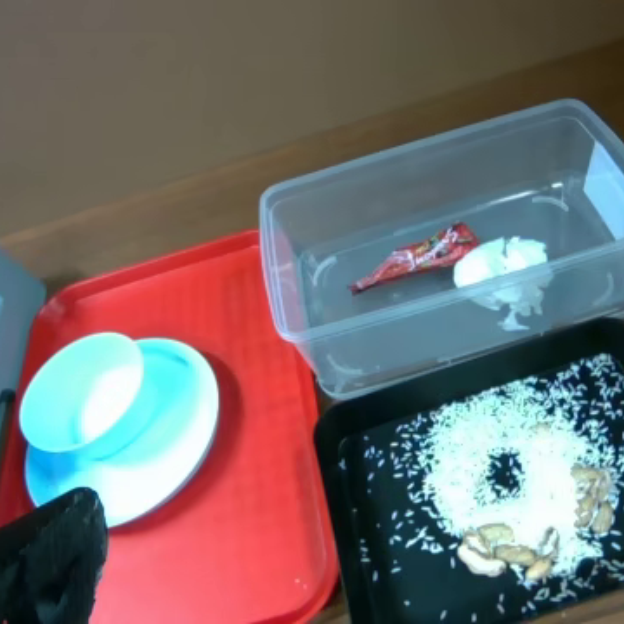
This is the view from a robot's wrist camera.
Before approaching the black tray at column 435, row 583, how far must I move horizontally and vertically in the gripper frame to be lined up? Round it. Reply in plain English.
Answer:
It's 4 centimetres to the right and 27 centimetres down.
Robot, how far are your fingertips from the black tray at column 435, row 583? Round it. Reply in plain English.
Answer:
34 centimetres in a straight line.
